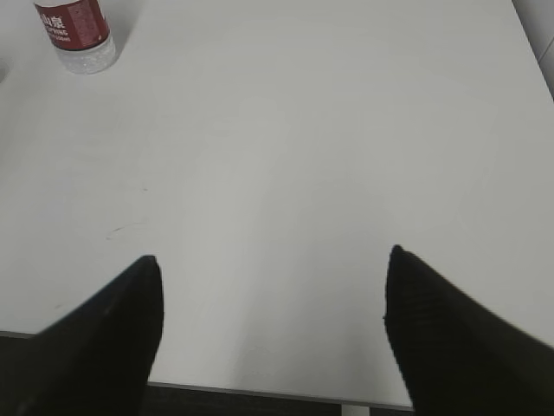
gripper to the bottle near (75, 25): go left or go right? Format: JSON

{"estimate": "left"}

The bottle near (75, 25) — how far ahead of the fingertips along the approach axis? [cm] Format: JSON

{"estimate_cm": 36.3}

